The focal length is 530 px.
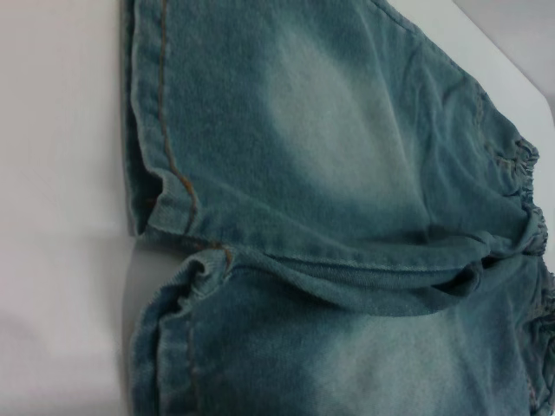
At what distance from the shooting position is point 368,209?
314mm

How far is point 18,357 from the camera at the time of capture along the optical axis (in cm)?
15.4

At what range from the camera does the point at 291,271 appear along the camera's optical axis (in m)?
0.202

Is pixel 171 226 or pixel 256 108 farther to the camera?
pixel 256 108

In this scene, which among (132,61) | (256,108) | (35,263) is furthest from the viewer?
(256,108)

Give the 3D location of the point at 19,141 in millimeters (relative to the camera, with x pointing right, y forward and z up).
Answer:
(-79, 168, 22)

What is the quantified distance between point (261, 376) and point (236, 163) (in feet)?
0.300

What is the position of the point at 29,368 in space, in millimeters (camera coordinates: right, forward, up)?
(-71, 156, -46)

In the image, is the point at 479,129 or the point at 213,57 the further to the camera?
the point at 479,129

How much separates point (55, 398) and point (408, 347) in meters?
0.210

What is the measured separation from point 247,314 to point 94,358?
65 millimetres

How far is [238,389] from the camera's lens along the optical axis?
20.4 cm

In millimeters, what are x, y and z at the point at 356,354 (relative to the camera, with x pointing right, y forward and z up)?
(43, 267, -73)

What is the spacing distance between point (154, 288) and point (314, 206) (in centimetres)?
10.9

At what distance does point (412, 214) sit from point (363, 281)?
0.117m

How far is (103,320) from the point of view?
0.176 m

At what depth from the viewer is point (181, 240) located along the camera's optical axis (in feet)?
0.639

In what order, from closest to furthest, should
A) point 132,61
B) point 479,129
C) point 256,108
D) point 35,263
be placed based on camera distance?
1. point 35,263
2. point 132,61
3. point 256,108
4. point 479,129

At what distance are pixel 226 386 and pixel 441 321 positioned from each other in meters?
0.196

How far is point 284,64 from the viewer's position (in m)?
0.279

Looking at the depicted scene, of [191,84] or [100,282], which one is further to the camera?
[191,84]

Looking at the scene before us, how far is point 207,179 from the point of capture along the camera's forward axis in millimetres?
212

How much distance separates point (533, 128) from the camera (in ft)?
2.165
